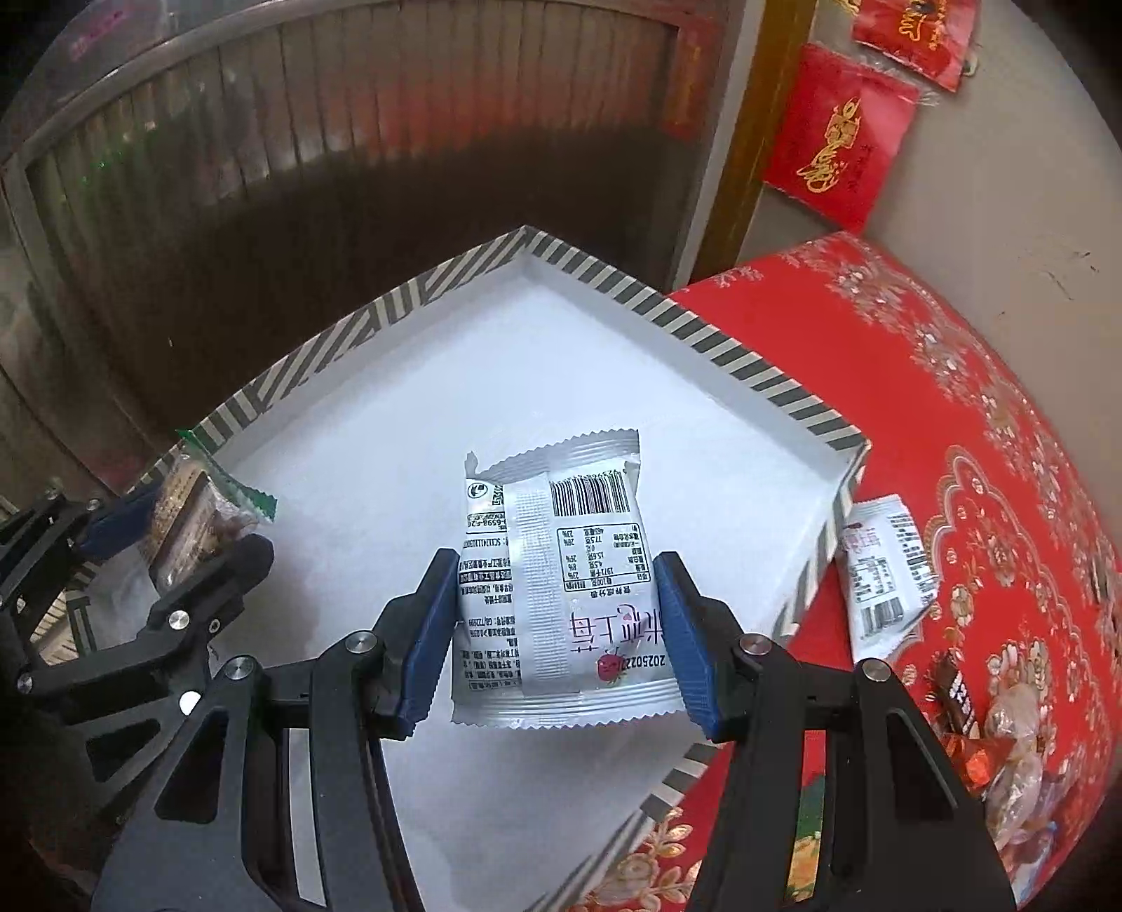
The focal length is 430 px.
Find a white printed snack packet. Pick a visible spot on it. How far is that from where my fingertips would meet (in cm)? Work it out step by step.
Where the fingertips would meet: at (559, 577), depth ~ 12.9 cm
White printed snack packet: at (559, 631), depth ~ 10.1 cm
Ahead = object depth - fingertip depth = 10.1 - 12.9 = -2.8 cm
Right of the fingertips ~ 0.0 cm
Down from the fingertips ~ 0.6 cm
Straight-line distance = sqrt(ahead**2 + right**2 + down**2) = sqrt((-2.8)**2 + 0.0**2 + 0.6**2) = 2.9 cm
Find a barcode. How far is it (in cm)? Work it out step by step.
Pixel: (582, 495)
Edge pixels: (553, 499), (626, 490)
Span in pixels = sqrt((626 - 553)**2 + (499 - 490)**2) = 74 px
Actual span ~ 2.1 cm
Distance = focal length * actual span / span in pixels = 430 * 2.1 / 74 = 12.2 cm
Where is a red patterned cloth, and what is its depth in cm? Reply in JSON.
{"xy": [897, 391], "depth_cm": 24.6}
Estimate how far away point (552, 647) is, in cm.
10.0
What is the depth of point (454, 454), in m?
0.185
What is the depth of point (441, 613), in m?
0.095
